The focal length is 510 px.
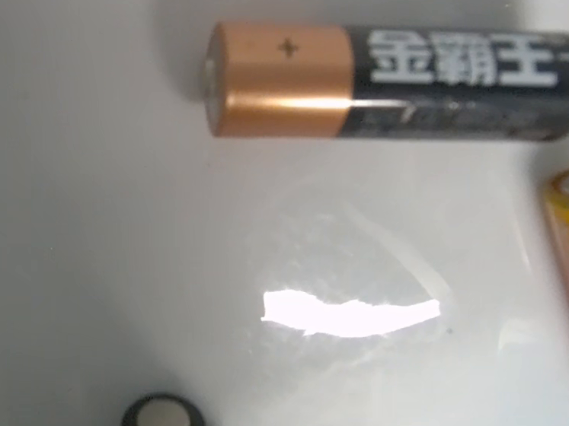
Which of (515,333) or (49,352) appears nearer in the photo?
(49,352)

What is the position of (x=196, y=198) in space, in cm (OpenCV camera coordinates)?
(-1.3, -0.2, 7.5)

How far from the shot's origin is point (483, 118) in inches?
2.79

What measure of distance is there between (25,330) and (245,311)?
0.035 m

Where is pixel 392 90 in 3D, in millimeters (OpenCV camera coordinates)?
(12, -14, 67)

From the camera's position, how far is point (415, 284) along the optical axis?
0.090m

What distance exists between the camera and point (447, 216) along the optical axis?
0.286 ft

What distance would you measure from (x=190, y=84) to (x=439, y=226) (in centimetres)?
4.4

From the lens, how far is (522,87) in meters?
0.071

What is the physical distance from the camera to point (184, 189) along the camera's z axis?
0.074m

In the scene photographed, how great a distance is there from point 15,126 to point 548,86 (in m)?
0.068

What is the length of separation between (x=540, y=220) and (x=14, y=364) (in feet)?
0.281

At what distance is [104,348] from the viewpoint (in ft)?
0.262

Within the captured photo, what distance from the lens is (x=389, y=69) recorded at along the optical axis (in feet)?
0.219

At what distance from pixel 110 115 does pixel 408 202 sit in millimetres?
47

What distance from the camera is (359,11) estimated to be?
72 mm

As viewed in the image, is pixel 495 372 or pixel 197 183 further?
pixel 495 372

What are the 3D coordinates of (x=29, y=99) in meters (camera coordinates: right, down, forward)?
(-0.034, -0.014, 0.063)

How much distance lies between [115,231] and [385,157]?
0.041m

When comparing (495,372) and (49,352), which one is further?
(495,372)

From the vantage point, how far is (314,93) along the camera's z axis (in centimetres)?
6.4
